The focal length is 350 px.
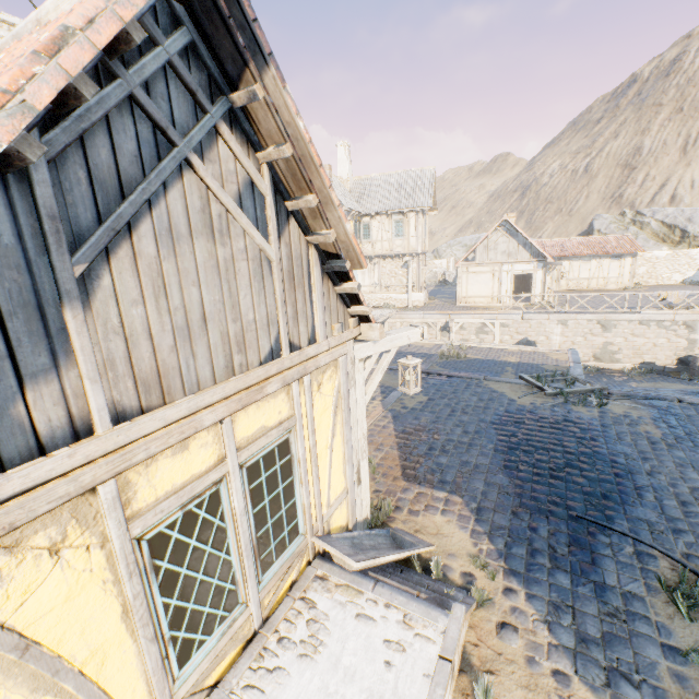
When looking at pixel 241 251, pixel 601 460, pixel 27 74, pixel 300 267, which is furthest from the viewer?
pixel 601 460

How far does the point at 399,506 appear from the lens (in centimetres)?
574

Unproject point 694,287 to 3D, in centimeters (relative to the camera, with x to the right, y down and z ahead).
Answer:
(2804, -502, 2844)

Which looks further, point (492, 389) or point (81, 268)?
point (492, 389)

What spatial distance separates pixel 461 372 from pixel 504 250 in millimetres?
15929

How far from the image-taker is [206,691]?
108 inches

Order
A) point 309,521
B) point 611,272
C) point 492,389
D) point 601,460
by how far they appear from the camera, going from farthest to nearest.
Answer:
point 611,272, point 492,389, point 601,460, point 309,521

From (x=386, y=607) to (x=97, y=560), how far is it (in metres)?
2.57

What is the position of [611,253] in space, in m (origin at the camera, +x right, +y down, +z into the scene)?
(21.74, -7.94, 29.05)

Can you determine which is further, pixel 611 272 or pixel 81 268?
pixel 611 272

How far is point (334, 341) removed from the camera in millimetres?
4004

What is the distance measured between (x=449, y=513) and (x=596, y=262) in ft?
109

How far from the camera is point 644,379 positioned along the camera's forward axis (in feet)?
61.9

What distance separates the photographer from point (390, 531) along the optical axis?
16.5 feet

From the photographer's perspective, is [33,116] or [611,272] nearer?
[33,116]

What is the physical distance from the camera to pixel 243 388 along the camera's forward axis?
2818 mm

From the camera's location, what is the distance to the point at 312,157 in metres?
2.80

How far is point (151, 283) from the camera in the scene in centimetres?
215

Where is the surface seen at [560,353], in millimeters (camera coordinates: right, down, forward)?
(8111, 147, 13414)

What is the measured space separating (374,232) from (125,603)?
86.9 ft

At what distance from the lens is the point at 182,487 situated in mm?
2418

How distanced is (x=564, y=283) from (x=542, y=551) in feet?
107

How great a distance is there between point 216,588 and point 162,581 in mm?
579
